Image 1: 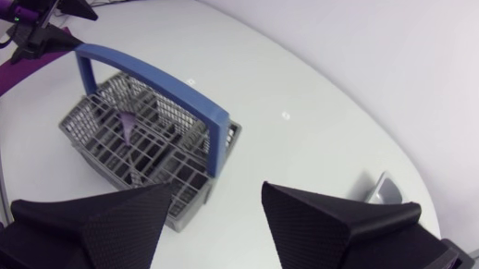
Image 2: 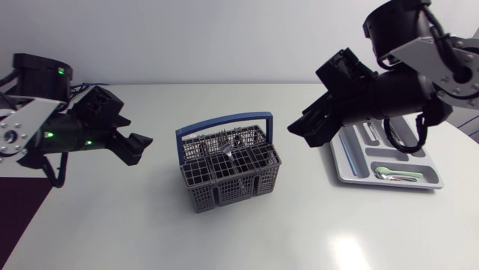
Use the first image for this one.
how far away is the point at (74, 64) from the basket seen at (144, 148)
Around 17.9 inches

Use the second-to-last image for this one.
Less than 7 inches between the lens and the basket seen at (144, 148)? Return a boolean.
False

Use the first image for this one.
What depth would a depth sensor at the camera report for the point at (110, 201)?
Around 2.4 inches

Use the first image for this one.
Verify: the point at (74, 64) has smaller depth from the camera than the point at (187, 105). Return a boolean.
False

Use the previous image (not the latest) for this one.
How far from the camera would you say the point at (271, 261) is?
Around 11.4 inches

